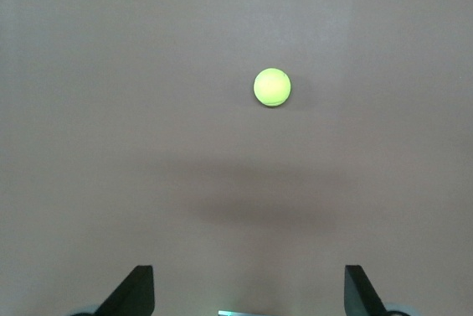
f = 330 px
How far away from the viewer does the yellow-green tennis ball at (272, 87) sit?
56.4 cm.
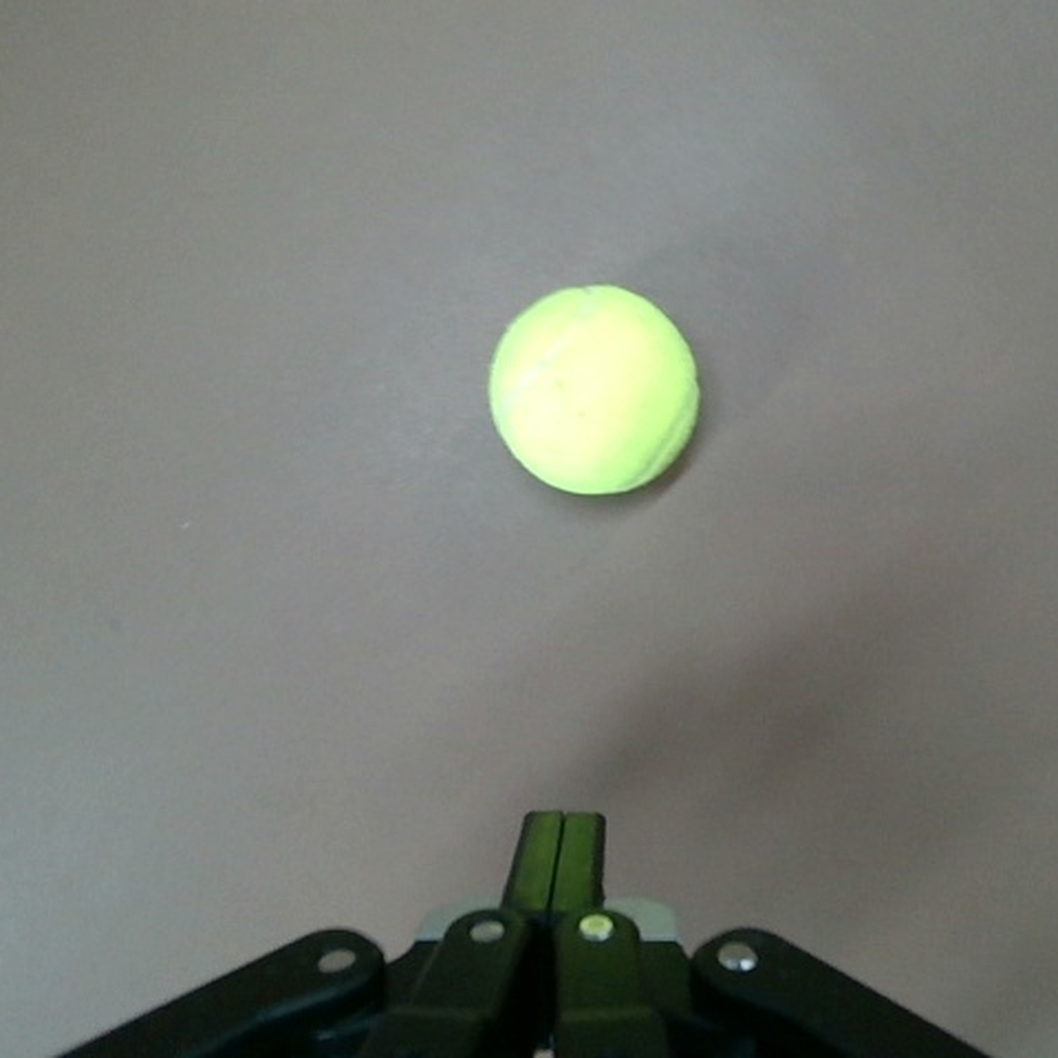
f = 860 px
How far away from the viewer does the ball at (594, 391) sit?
25.7 cm.
